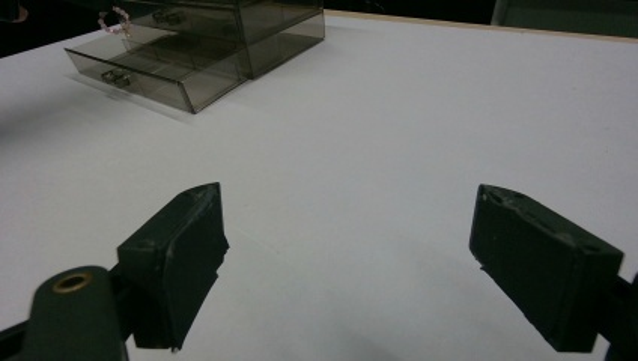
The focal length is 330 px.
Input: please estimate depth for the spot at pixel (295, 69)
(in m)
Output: Maybe 0.35 metres.
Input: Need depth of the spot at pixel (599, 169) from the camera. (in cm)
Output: It's 19 centimetres away.
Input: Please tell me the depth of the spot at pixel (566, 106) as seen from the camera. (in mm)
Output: Around 248 millimetres.
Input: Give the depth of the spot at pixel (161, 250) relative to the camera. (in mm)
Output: Somewhere near 61 millimetres.
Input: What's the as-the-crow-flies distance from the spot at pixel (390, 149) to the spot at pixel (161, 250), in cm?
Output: It comes to 18 centimetres.
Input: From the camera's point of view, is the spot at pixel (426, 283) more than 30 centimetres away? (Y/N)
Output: N.
